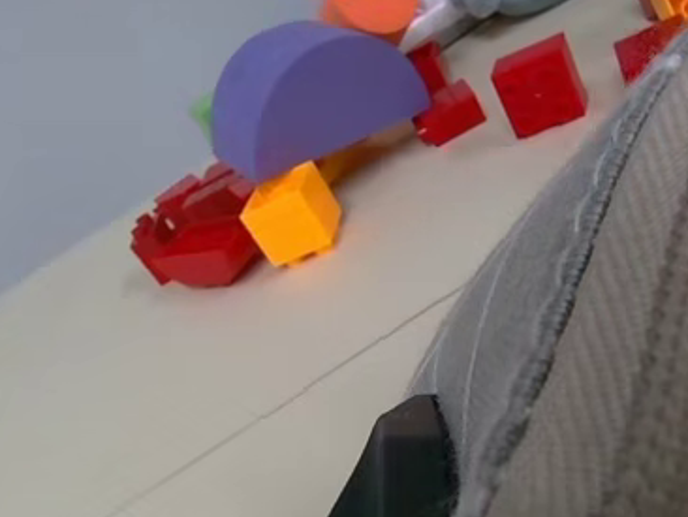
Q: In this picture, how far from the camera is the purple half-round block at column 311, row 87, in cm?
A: 32.5 cm
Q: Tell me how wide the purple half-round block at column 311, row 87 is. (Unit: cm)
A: 6.0 cm
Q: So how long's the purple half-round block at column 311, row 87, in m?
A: 0.093 m
